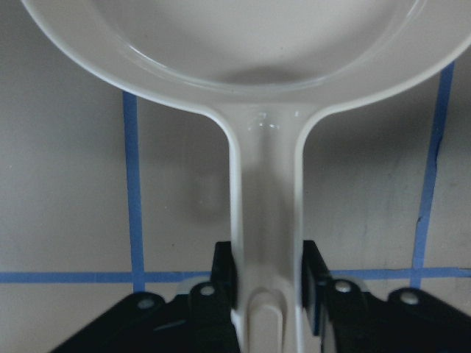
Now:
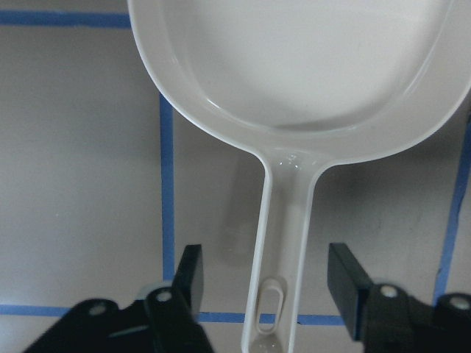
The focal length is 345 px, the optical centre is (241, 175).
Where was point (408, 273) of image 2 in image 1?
[387, 222]
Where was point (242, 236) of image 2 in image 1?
[215, 188]
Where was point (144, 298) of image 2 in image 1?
on the gripper
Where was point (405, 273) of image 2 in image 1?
[385, 223]
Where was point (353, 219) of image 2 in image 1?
[329, 166]
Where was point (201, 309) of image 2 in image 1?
[175, 268]
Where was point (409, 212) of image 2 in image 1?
[386, 158]
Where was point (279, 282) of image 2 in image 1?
moved
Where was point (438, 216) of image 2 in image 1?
[416, 161]
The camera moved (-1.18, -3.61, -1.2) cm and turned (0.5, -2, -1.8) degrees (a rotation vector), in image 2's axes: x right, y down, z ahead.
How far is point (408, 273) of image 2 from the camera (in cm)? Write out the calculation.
In image 1: (387, 222)
Lens distortion: small
Without the rotation = (387, 222) rotated by (-0.5, 2, 1.8) degrees = (400, 231)
Parallax in y = 231 − 273 = -42 px
Pixels from centre = 231 − 175 = 56 px
Depth = (focal length × move down − pixels from centre × move ahead) ÷ parallax = (345 × (-3.61) − 56 × (-1.2)) ÷ (-42) = (-1245.45 − (-67.2)) ÷ (-42) = -1178.25 ÷ (-42) = 28.1 cm
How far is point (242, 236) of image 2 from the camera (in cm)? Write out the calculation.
In image 1: (215, 188)
Lens distortion: small
Without the rotation = (215, 188) rotated by (-0.5, 2, 1.8) degrees = (227, 190)
Parallax in y = 190 − 236 = -46 px
Pixels from centre = 190 − 175 = 15 px
Depth = (focal length × move down − pixels from centre × move ahead) ÷ parallax = (345 × (-3.61) − 15 × (-1.2)) ÷ (-46) = (-1245.45 − (-18)) ÷ (-46) = -1227.45 ÷ (-46) = 26.7 cm
